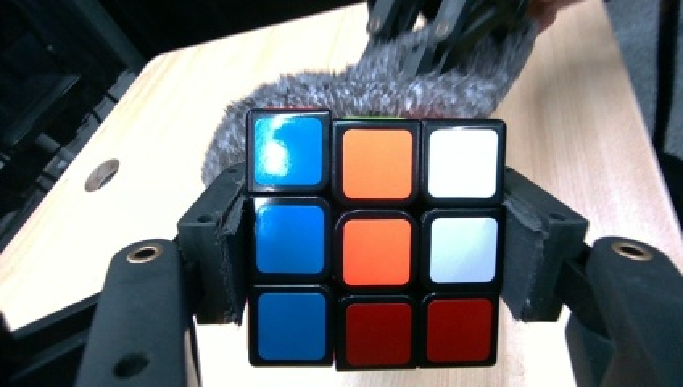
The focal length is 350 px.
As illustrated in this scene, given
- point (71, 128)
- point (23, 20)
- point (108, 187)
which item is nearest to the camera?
point (108, 187)

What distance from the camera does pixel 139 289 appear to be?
0.06 metres

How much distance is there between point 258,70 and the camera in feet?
1.41

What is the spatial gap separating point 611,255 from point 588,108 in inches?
8.80

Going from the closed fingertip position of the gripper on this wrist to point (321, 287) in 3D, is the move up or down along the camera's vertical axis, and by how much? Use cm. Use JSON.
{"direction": "down", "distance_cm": 2.0}

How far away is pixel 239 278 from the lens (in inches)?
3.14

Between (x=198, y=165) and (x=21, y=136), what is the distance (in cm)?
152.0

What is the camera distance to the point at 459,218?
82 mm

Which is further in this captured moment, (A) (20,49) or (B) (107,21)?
(A) (20,49)

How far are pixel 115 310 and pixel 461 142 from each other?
2.99 inches

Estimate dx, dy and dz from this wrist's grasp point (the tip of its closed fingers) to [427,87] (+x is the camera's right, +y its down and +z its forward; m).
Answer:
(0.022, -0.041, 0.019)

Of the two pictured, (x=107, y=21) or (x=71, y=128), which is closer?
(x=107, y=21)

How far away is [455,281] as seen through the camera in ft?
0.27

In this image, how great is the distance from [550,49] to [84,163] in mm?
537

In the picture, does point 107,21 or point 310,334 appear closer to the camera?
point 310,334

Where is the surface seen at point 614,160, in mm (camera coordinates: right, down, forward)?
(168, -21, 213)

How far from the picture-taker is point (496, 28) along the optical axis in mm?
151

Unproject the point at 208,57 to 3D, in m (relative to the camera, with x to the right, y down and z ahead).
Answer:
(-0.192, -0.197, 0.502)

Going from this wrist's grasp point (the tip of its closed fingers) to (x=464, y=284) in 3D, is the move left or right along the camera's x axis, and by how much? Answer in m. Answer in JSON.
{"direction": "right", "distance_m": 0.019}

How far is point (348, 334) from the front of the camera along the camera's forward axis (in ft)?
0.27

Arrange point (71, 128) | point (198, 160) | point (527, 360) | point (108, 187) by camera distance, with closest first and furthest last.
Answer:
point (527, 360) < point (198, 160) < point (108, 187) < point (71, 128)

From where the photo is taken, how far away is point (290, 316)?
0.08 meters

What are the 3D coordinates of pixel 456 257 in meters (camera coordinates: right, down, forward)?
(0.027, 0.015, 0.083)

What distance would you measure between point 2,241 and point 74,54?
37.17 inches

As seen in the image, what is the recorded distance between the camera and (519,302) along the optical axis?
76 mm

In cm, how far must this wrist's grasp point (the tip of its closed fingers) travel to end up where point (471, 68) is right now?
7.8

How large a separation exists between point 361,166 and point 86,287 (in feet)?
1.12
